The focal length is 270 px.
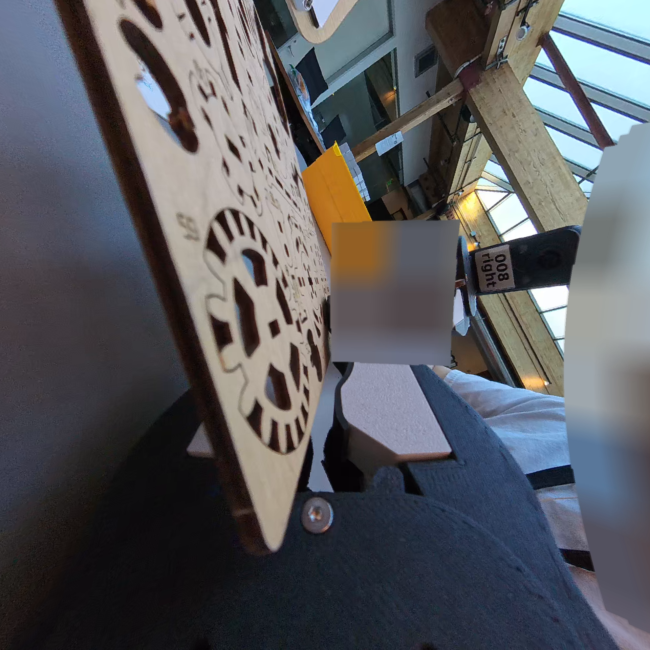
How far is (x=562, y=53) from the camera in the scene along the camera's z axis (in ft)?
12.99

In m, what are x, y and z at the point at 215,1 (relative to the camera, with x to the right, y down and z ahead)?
(-0.030, -0.088, 0.075)

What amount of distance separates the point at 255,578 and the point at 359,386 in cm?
4.9

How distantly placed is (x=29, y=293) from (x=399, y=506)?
0.380 feet

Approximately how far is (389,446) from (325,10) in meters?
0.56

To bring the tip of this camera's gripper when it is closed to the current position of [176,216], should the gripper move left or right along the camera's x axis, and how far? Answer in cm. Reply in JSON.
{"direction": "left", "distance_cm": 1.9}

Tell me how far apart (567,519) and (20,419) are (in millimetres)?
400

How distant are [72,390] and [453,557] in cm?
10.5

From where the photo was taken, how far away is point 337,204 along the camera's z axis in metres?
0.55

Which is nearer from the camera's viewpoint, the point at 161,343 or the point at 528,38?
the point at 161,343

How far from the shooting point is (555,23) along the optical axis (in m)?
3.69

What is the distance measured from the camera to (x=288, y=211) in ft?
0.32

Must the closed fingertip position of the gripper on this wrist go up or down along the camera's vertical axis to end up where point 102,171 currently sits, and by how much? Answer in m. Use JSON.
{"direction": "up", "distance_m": 0.056}

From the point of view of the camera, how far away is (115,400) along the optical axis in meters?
0.09

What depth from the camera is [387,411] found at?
74 millimetres

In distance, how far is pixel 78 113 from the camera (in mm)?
126

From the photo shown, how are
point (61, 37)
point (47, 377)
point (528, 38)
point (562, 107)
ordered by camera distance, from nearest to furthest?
point (47, 377) → point (61, 37) → point (528, 38) → point (562, 107)

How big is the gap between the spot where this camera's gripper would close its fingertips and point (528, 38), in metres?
5.82

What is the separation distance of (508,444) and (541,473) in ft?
0.15

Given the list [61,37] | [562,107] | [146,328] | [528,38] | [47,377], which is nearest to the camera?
[47,377]

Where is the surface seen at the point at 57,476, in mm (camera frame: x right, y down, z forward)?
(-70, 40, 71)

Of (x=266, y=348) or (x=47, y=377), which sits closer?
(x=266, y=348)

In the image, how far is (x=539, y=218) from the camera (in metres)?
3.71

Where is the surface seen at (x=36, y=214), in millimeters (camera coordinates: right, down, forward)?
(-98, -38, 93)

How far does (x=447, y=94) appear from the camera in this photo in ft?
13.28

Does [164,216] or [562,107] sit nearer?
[164,216]

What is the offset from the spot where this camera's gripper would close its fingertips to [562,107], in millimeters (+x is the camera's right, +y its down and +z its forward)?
(3966, -3612, 4394)
